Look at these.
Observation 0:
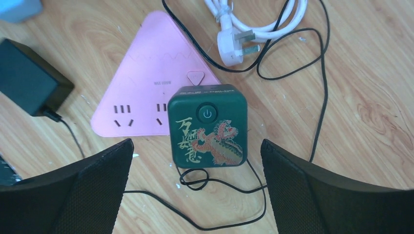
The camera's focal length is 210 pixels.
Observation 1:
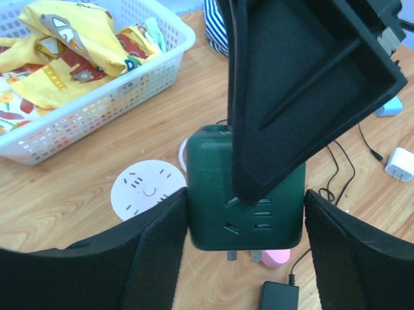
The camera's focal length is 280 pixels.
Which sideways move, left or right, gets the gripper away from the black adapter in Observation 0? right
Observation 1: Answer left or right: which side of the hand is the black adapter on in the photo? right
